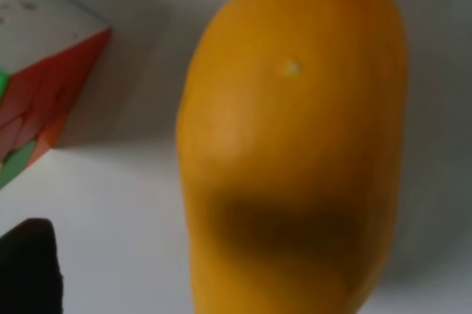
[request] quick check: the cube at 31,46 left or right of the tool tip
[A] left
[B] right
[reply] [A]
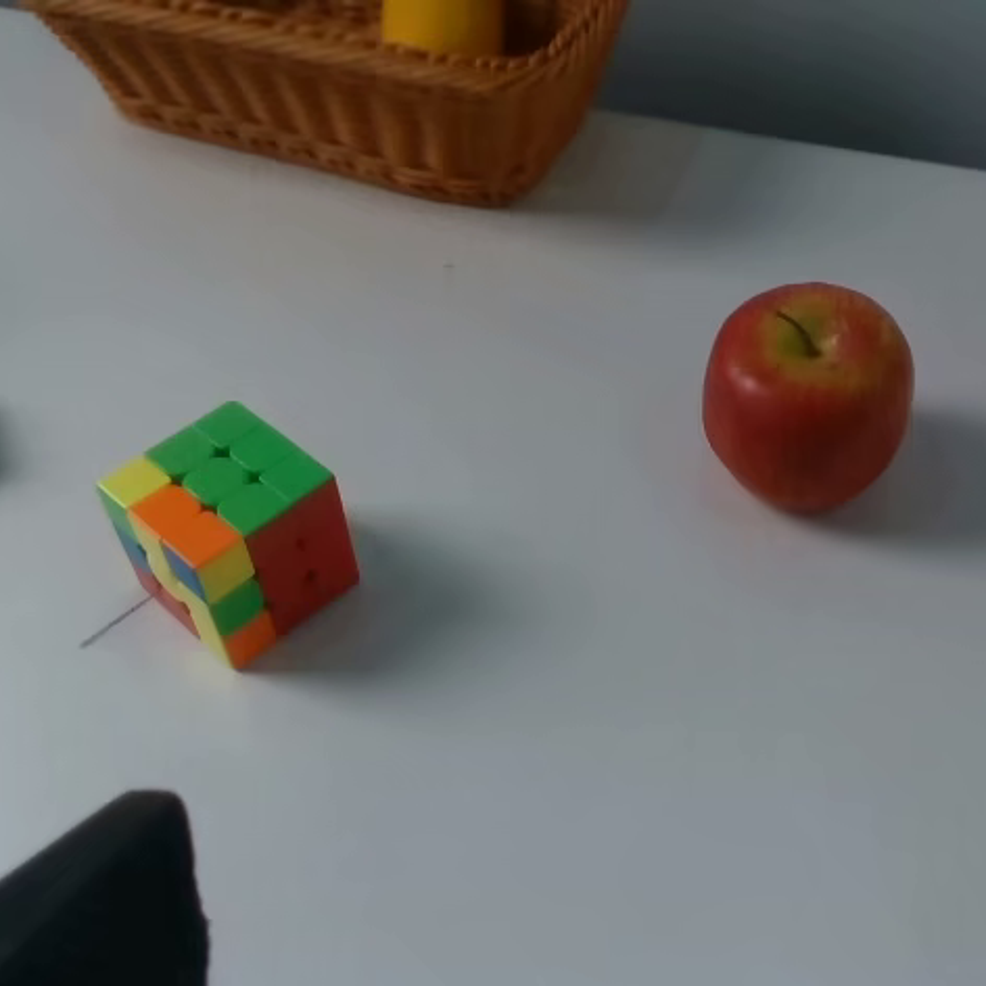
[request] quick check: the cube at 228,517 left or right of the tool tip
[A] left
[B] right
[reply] [A]
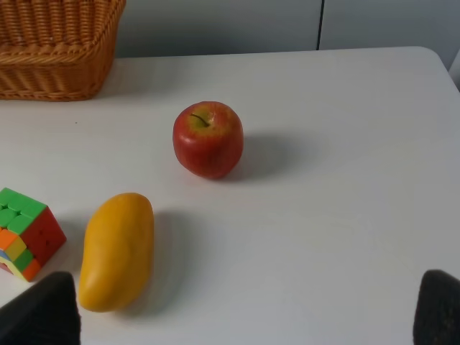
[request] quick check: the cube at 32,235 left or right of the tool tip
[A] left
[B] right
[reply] [A]
